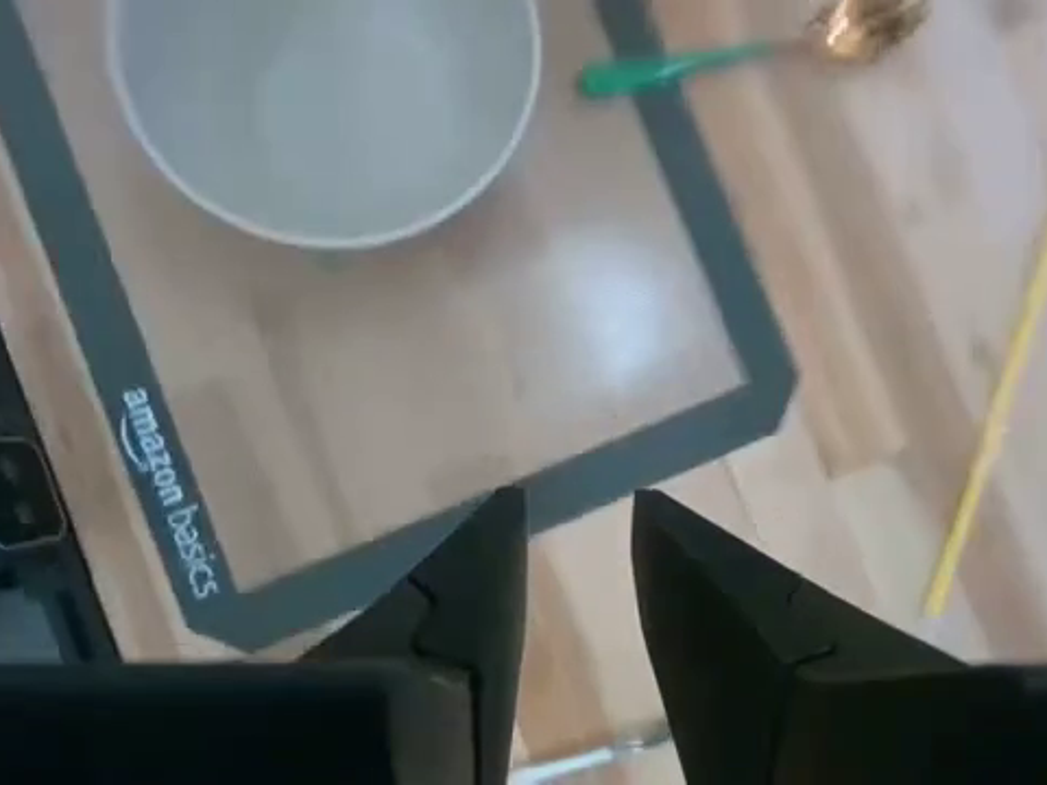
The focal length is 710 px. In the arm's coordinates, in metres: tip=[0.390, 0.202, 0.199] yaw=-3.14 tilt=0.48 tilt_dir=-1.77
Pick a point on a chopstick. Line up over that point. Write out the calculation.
Chopstick: pixel (1021, 334)
Spot straight below the gripper: (488, 490)
Offset right in the picture ≈ 0.272 m
Offset up in the picture ≈ 0.080 m
Picture right, in the arm's axes = (cos(yaw), sin(yaw)) = (cos(-3.14), sin(-3.14)) = (-1.000, -0.002)
Picture up, in the arm's axes = (-sin(yaw), cos(yaw)) = (0.002, -1.000)
Move = offset right · picture right + offset up · picture up = 0.272 · (-1.000, -0.002) + 0.080 · (0.002, -1.000) = (-0.272, -0.081) m
Goal = tip + move = (0.390, 0.202) + (-0.272, -0.081) = (0.118, 0.121) m
Distance to move = √((-0.272)² + (-0.081)²) = 0.284 m
Lined up to begin with (within 0.02 m)? 0.284 ≥ 0.02, so no
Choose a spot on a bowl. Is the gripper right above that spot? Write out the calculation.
Bowl: pixel (328, 110)
Spot straight below the gripper: (488, 490)
Offset right in the picture ≈ -0.077 m
Offset up in the picture ≈ 0.174 m
Picture right, in the arm's axes = (cos(yaw), sin(yaw)) = (cos(-3.14), sin(-3.14)) = (-1.000, -0.002)
Picture up, in the arm's axes = (-sin(yaw), cos(yaw)) = (0.002, -1.000)
Move = offset right · picture right + offset up · picture up = -0.077 · (-1.000, -0.002) + 0.174 · (0.002, -1.000) = (0.077, -0.174) m
Goal = tip + move = (0.390, 0.202) + (0.077, -0.174) = (0.467, 0.028) m
Distance to move = √(0.077² + (-0.174)²) = 0.190 m
Lined up (within 0.02 m)? 0.190 ≥ 0.02, so no
